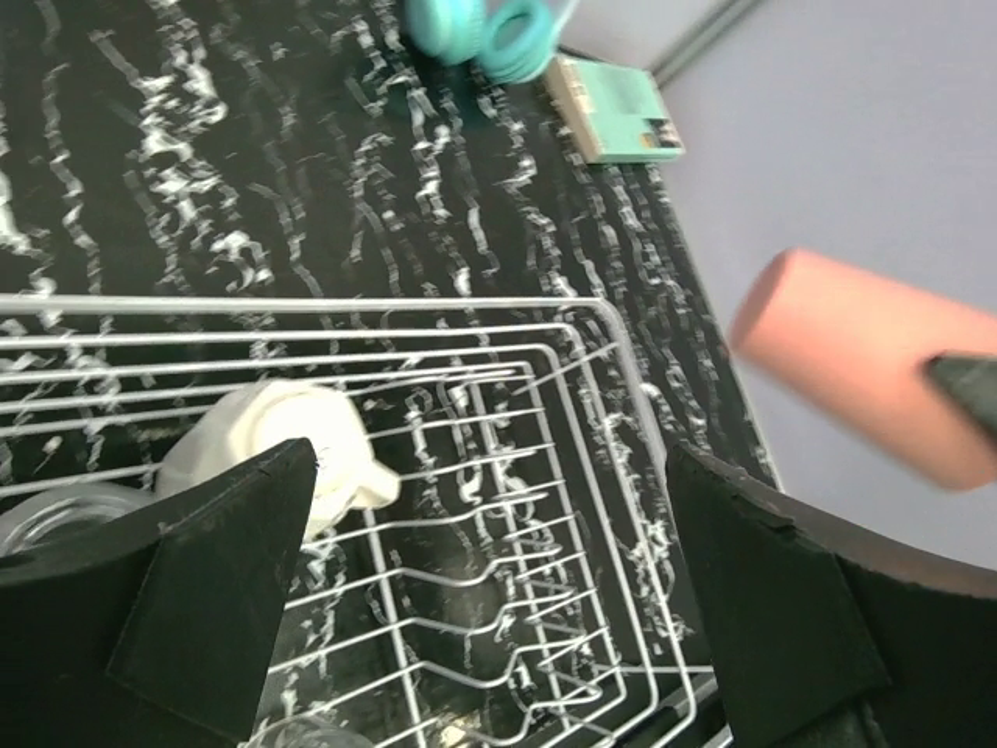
Swinging the camera to the right, is the cream handled mug lost from view earlier or later than the middle of the current shot?
Answer: Earlier.
In a mirrored copy of this image, which would be further right, the pink cup or the cream handled mug?
Answer: The cream handled mug.
If the hand sits mid-frame, which side of it, left or right, has more room to spare because of the pink cup?
Answer: Left.
